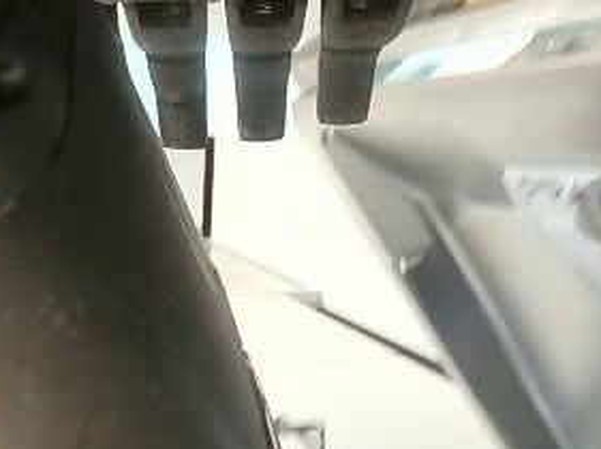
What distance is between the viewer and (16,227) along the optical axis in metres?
0.055

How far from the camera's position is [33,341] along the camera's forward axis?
61mm

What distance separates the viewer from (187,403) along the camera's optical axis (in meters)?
0.075

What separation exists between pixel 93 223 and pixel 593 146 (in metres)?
0.254

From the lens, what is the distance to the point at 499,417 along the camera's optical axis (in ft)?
1.357

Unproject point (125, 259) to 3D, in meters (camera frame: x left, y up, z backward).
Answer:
(0.018, -0.004, -0.063)

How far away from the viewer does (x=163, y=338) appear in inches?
2.74

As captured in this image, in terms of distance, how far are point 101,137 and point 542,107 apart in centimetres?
26.1

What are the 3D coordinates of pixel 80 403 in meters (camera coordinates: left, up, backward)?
(0.024, -0.019, -0.067)

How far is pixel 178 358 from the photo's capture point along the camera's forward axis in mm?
72

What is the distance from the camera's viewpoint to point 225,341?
0.268 feet

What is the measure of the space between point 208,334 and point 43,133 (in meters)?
0.033

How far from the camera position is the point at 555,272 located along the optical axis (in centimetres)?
33.3

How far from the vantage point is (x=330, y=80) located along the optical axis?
0.482ft

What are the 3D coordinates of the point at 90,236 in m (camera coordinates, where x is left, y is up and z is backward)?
(0.020, -0.001, -0.060)
